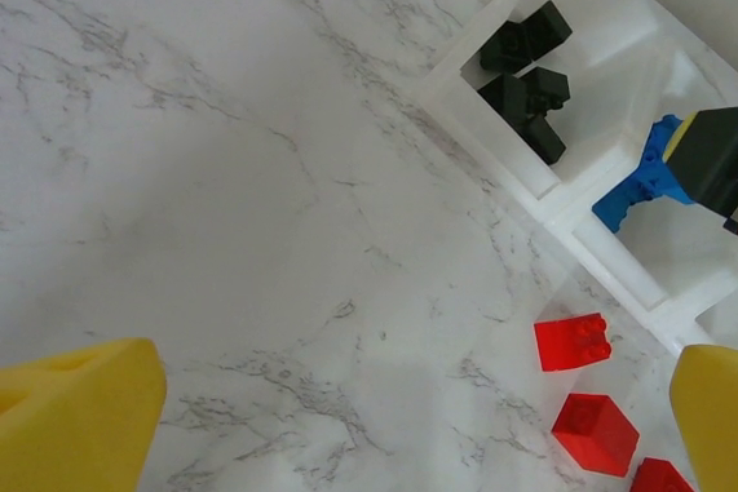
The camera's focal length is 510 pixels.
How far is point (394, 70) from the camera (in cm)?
32.9
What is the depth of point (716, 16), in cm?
59.3
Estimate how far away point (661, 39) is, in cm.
37.2
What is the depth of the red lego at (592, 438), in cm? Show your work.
Physical size ≈ 4.3 cm
Edges: (572, 457), (622, 413)
Size in the image = √((622 - 572)² + (457 - 413)²) = 67 px
Depth = focal length · physical size / size in the image = 510 · 4.3 / 67 = 32.7 cm
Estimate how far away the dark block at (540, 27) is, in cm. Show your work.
Physical size ≈ 3.0 cm
Edges: (531, 15), (555, 47)
Size in the image = √((555 - 531)² + (47 - 15)²) = 40 px
Depth = focal length · physical size / size in the image = 510 · 3.0 / 40 = 38.2 cm
